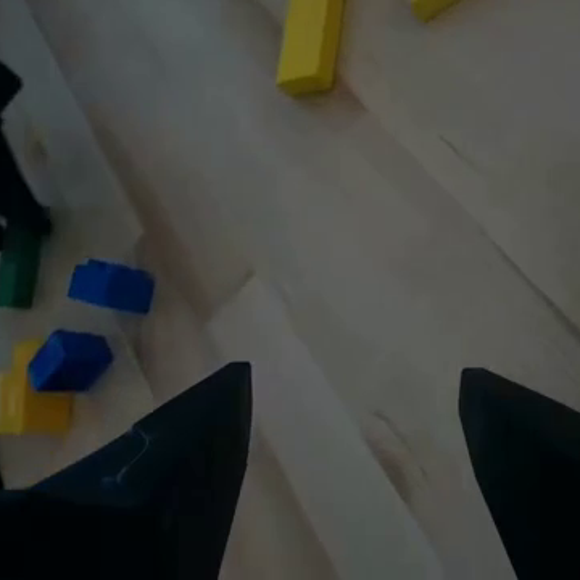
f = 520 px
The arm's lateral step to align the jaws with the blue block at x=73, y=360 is fourteen centimetres left.
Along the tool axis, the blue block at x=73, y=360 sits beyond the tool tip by sixteen centimetres.
